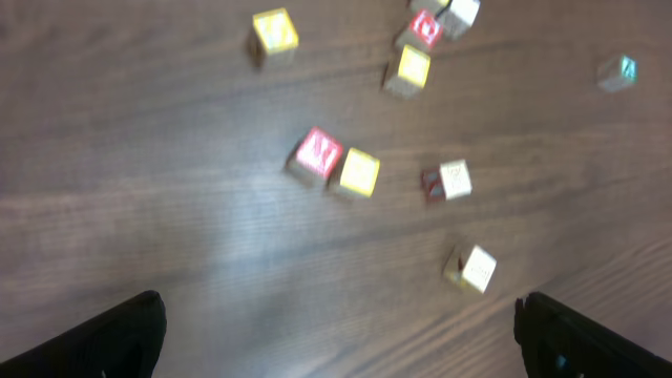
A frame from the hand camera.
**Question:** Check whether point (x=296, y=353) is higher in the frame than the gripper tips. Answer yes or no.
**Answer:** No.

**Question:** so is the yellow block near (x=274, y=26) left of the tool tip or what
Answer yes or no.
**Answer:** yes

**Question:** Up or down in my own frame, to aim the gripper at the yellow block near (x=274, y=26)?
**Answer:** Up.

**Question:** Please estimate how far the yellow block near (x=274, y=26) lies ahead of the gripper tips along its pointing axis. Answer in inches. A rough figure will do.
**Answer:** Approx. 9 in.

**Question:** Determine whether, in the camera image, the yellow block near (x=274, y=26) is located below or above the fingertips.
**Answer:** Above.

